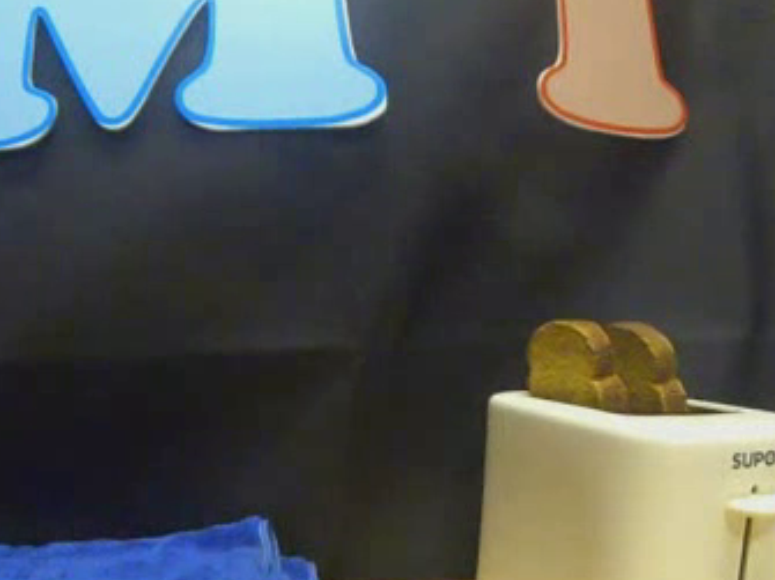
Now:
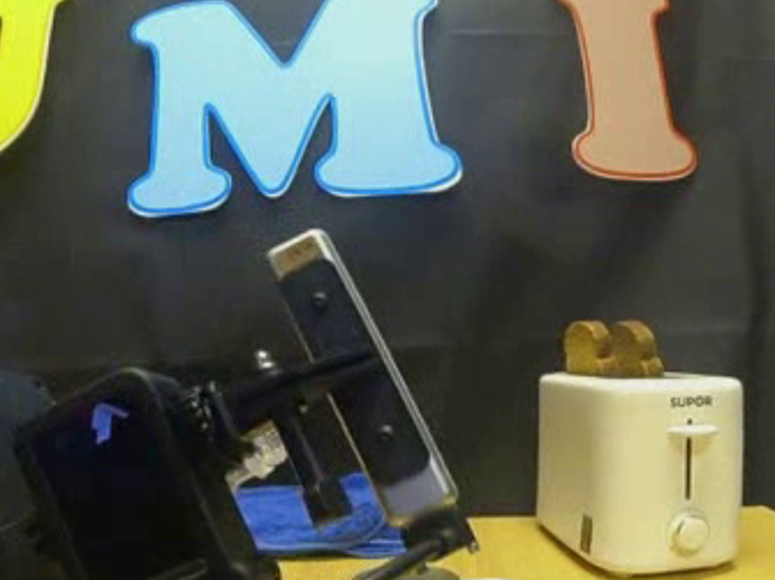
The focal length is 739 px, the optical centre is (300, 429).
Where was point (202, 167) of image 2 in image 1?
[20, 89]
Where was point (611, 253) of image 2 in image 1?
[581, 229]
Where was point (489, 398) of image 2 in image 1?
[410, 422]
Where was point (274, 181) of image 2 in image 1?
[117, 107]
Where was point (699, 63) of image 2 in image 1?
[692, 6]
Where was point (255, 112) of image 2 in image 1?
[102, 17]
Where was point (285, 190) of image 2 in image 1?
[132, 120]
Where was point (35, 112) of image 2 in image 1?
out of view
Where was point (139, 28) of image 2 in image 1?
out of view
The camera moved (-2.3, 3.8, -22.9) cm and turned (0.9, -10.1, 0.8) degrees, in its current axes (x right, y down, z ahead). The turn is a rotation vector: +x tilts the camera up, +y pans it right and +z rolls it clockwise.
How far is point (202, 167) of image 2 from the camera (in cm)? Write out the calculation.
Match in image 1: (20, 89)
Lens distortion: too large to triangulate
Depth ≈ 73.5 cm
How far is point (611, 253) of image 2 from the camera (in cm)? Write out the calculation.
Match in image 1: (581, 229)
Lens distortion: too large to triangulate
Depth ≈ 70.8 cm
